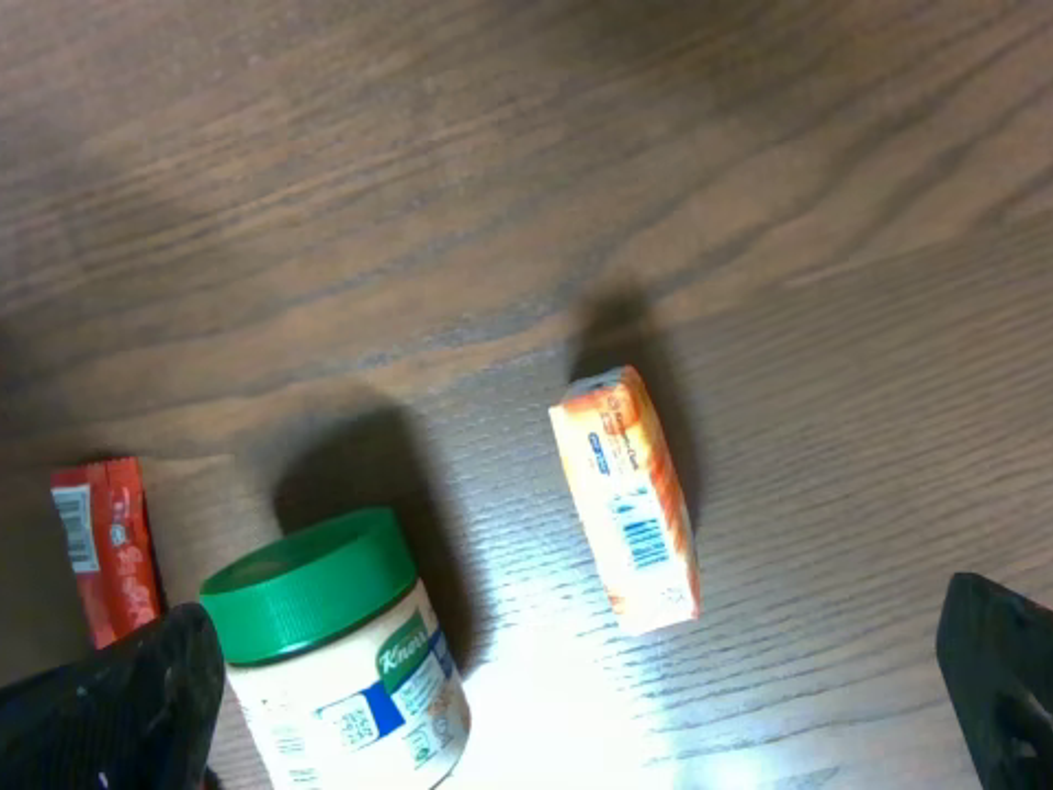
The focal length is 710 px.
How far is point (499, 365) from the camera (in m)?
0.258
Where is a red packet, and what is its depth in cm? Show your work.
Position in the image: (97, 490)
Opposite edges: (71, 561), (150, 544)
Span in the image = √((150 - 71)² + (561 - 544)²) = 81 px
True span ≈ 2.9 cm
Depth = focal length × true span / span in the image = 710 × 2.9 / 81 = 25.4 cm
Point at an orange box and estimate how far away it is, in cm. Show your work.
Position in the image: (628, 497)
Opposite edges: (581, 517), (677, 486)
Span in the image = √((677 - 581)² + (517 - 486)²) = 101 px
True span ≈ 3.0 cm
Depth = focal length × true span / span in the image = 710 × 3.0 / 101 = 21.1 cm
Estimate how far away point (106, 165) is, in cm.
25.8
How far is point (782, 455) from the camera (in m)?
0.255
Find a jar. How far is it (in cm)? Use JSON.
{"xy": [341, 668], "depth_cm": 20.8}
